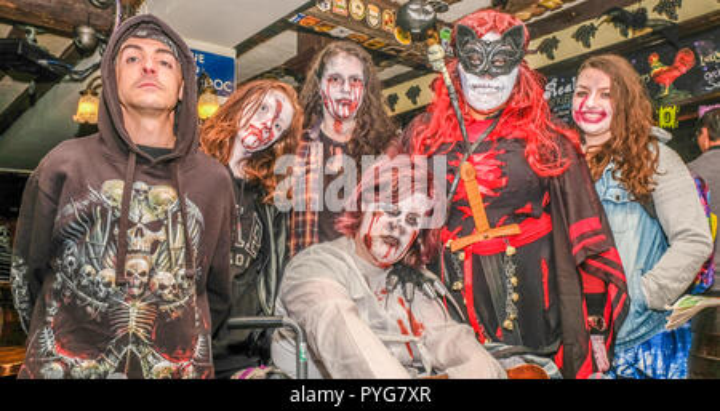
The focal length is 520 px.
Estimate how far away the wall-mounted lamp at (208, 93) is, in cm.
252.4
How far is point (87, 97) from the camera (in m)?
3.37
